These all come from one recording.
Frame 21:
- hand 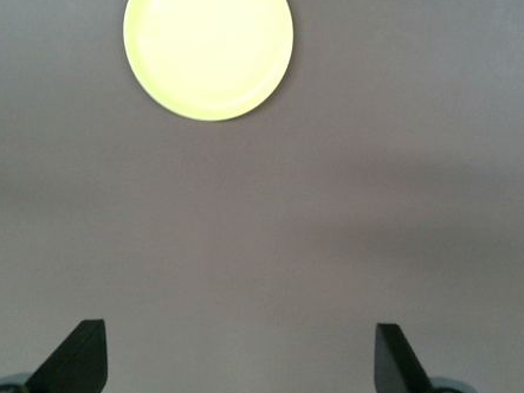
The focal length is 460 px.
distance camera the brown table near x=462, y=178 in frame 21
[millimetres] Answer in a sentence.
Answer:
Relative to the camera, the brown table near x=462, y=178 in frame 21 sits at a depth of 551 mm.
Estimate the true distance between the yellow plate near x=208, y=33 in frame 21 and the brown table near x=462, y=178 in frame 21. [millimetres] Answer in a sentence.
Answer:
The distance separating the yellow plate near x=208, y=33 in frame 21 and the brown table near x=462, y=178 in frame 21 is roughly 348 mm.
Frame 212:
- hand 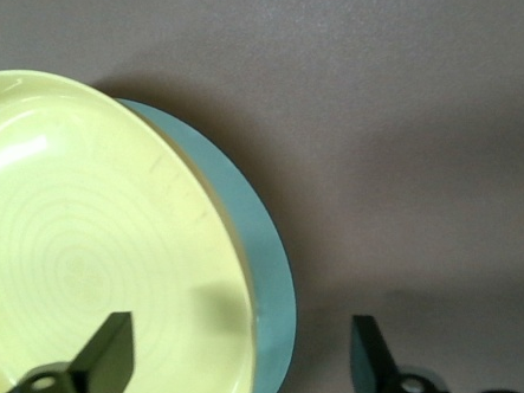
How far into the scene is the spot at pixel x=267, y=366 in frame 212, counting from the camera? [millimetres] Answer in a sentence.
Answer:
The photo places the spot at pixel x=267, y=366 in frame 212 at a depth of 190 mm.
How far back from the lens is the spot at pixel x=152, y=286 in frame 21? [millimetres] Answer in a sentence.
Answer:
The z-distance from the camera to the spot at pixel x=152, y=286 in frame 21 is 604 mm.
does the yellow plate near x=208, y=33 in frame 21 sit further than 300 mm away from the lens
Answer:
yep
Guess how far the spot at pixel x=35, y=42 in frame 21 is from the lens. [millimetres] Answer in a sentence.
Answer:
The camera's distance to the spot at pixel x=35, y=42 in frame 21 comes out to 514 mm.
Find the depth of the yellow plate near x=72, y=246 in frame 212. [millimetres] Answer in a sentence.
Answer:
The z-distance from the camera to the yellow plate near x=72, y=246 in frame 212 is 211 mm.
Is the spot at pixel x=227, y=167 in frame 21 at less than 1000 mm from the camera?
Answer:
yep
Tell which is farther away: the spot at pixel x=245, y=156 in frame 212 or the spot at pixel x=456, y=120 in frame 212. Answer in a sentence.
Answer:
Measured from the camera, the farther of the spot at pixel x=245, y=156 in frame 212 and the spot at pixel x=456, y=120 in frame 212 is the spot at pixel x=245, y=156 in frame 212.
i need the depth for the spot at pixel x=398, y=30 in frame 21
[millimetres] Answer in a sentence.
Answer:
The photo places the spot at pixel x=398, y=30 in frame 21 at a depth of 501 mm.
